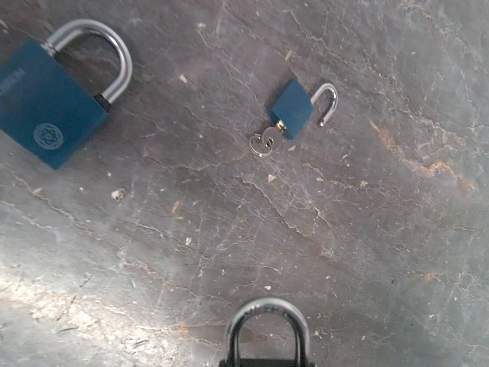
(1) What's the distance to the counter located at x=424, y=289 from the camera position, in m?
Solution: Close to 0.318 m.
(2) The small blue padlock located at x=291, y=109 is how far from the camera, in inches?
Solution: It's about 7.1 in away.
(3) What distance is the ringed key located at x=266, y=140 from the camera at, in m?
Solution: Approximately 0.182 m.
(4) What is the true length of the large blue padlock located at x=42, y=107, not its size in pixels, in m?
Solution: Estimated 0.063 m.
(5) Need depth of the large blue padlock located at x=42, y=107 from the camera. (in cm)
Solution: About 12.1 cm.
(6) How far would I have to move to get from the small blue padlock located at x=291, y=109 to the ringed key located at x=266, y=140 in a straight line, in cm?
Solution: Around 2.4 cm.
